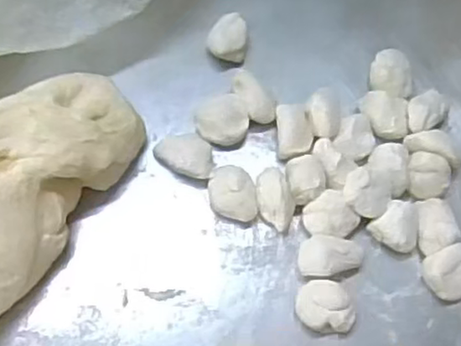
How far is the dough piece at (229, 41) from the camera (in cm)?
53.7
